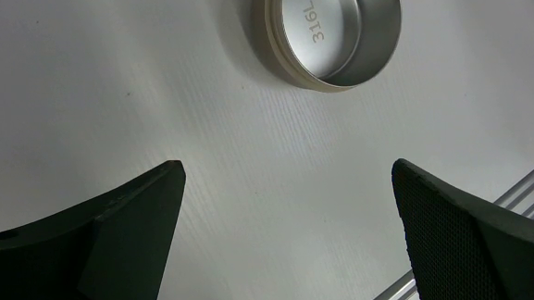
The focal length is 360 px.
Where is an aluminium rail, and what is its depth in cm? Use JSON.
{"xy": [528, 206], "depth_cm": 49.9}
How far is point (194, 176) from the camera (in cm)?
28.4
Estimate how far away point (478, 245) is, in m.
0.081
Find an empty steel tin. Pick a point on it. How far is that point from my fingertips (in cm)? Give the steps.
Where the fingertips would meet: pixel (284, 169), depth ~ 14.9 cm
Empty steel tin: pixel (339, 11), depth ~ 31.9 cm
Forward = object depth - fingertip depth = 31.9 - 14.9 = 17.0 cm
Right of the fingertips ~ 4.9 cm
Down from the fingertips ~ -11.7 cm
Straight-line distance = sqrt(forward**2 + right**2 + down**2) = sqrt(17.0**2 + 4.9**2 + (-11.7)**2) = 21.2 cm
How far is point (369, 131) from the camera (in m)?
0.356
